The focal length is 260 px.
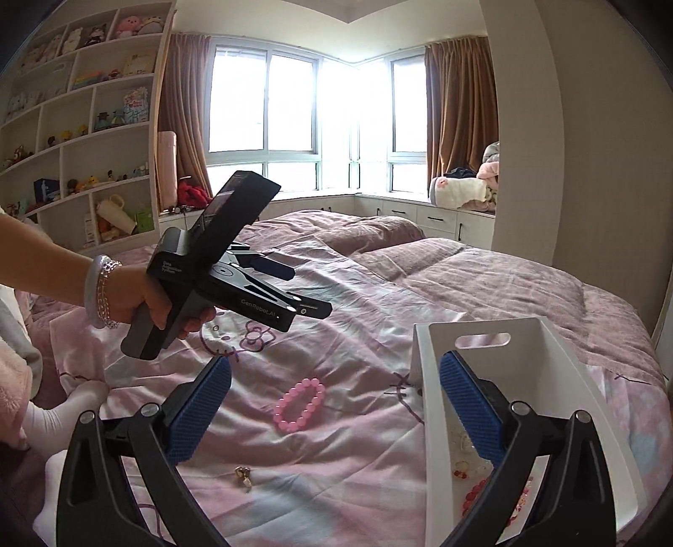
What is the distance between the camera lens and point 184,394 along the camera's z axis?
0.251 ft

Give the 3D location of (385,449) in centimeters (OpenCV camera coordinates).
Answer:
(5.4, 18.4, 23.4)

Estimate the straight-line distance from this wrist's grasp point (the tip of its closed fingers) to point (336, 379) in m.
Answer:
0.232

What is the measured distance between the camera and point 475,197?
1.524 metres

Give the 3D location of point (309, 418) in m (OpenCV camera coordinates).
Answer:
(-0.033, 0.172, 0.288)

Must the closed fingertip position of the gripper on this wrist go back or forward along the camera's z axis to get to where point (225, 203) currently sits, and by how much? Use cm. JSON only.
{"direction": "forward", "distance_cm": 4.2}

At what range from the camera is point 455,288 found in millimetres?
580

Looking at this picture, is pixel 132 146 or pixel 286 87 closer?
pixel 132 146

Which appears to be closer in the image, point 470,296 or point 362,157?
point 470,296

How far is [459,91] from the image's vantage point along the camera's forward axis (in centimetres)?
164.9

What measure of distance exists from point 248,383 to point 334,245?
52.1 cm

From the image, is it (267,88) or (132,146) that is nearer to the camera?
(132,146)

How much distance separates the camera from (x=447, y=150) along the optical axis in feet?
6.319

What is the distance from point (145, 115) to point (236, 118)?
4.394 ft

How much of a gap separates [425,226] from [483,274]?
1384mm

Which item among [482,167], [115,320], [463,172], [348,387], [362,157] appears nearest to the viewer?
[115,320]

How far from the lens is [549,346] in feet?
0.730

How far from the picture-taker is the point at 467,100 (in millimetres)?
1639

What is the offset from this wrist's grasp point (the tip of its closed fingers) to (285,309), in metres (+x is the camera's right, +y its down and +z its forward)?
(-0.038, -0.015, 0.059)

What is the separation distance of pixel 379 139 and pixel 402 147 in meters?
0.352

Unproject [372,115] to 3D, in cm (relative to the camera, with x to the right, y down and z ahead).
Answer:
(43.4, -197.8, 264.7)

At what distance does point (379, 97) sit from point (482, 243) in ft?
7.127

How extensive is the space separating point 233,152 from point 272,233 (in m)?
1.609

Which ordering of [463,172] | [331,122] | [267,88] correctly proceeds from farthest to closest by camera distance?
[331,122], [267,88], [463,172]

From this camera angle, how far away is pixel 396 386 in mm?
323

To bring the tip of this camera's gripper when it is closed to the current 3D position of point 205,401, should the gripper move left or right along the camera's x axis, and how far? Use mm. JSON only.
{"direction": "left", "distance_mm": 53}

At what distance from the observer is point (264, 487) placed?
0.644ft
